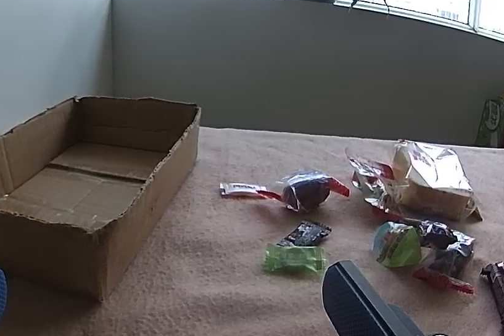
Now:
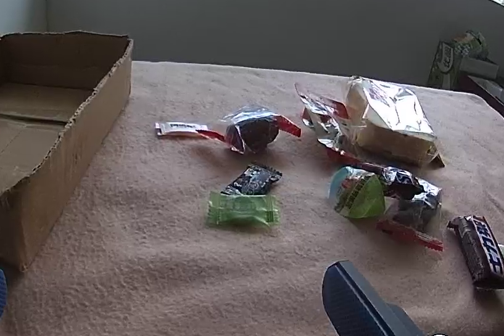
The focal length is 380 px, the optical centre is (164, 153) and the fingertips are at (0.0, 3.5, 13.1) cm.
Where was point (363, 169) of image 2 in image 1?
[403, 224]
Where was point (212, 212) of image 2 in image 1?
[268, 261]
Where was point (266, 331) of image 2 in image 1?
out of view
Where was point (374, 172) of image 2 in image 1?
[412, 225]
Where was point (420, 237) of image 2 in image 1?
[452, 282]
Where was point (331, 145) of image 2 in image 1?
[376, 204]
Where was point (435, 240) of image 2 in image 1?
[467, 284]
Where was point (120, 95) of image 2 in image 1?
[189, 158]
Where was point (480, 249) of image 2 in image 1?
out of view
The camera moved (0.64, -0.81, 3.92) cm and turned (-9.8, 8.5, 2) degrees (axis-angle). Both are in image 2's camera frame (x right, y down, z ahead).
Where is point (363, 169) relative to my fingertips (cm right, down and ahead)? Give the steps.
In image 1: (403, 224)
Lens distortion: too large to triangulate
Depth: about 27.2 cm
Right of the camera: about 15.8 cm
Down from the camera: about 1.3 cm
From the fingertips = (right, down, depth) - fingertips = (15.8, 1.3, 27.2) - (0.0, 3.5, 13.1) = (15.8, -2.2, 14.1) cm
Would closing now pinch that exact spot? no
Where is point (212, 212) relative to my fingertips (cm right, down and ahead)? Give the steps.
In image 1: (268, 261)
Lens distortion: too large to triangulate
Depth: about 24.9 cm
Right of the camera = (x - centre x) * depth / focal length = (212 - 164) * 24.9 / 380 = 3.1 cm
Down from the camera = (y - centre y) * depth / focal length = (212 - 153) * 24.9 / 380 = 3.9 cm
From the fingertips = (right, down, depth) - fingertips = (3.1, 3.9, 24.9) - (0.0, 3.5, 13.1) = (3.1, 0.4, 11.8) cm
Would closing now pinch that exact spot? no
